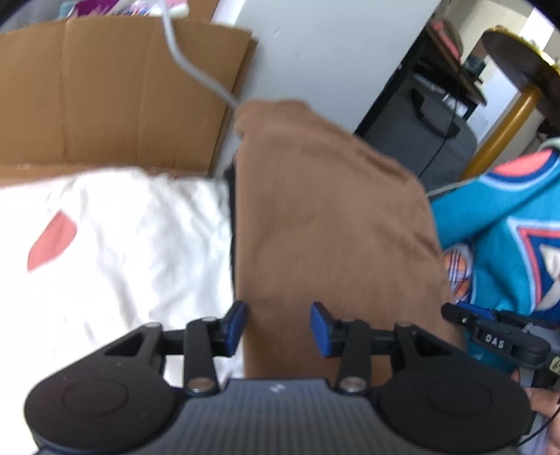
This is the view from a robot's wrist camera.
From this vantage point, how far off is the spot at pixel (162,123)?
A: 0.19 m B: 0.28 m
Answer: B
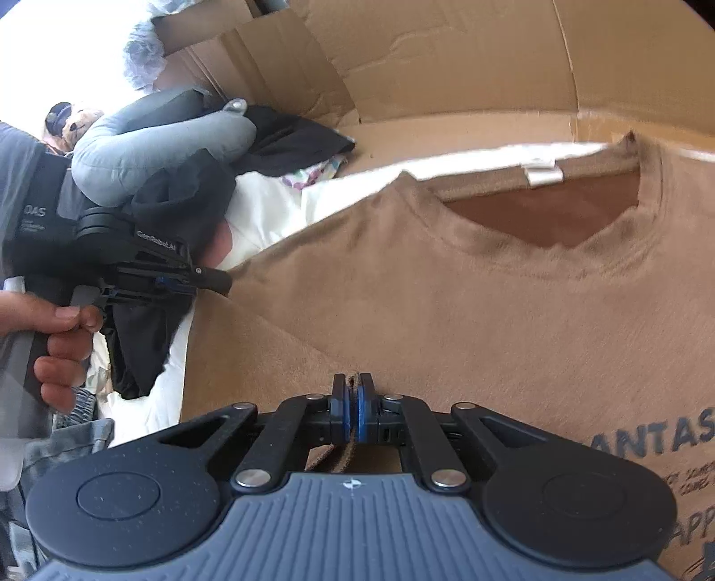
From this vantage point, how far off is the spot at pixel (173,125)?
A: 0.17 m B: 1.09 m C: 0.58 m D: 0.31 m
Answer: D
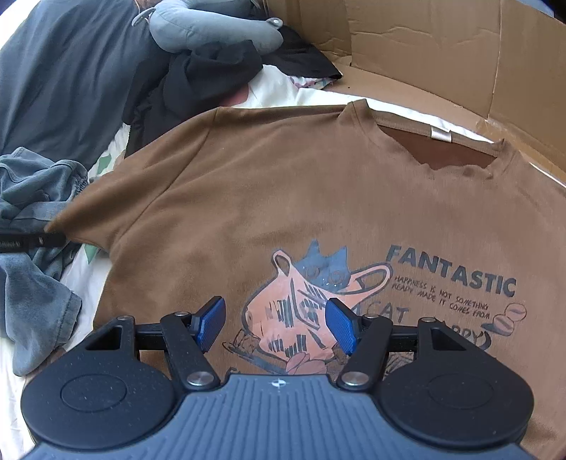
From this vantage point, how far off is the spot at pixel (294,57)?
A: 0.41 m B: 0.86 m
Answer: A
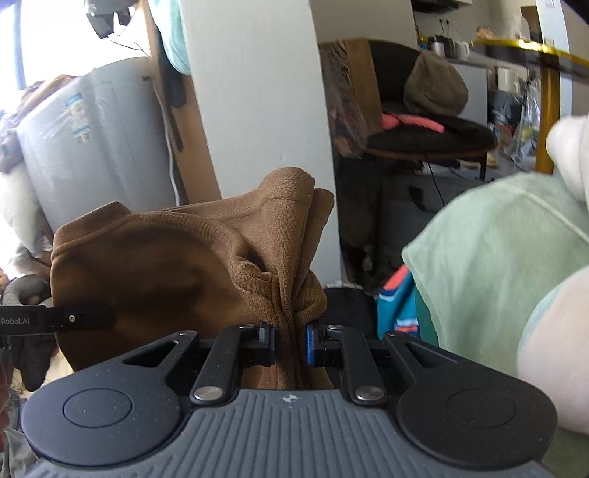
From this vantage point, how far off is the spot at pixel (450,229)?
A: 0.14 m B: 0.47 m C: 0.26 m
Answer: C
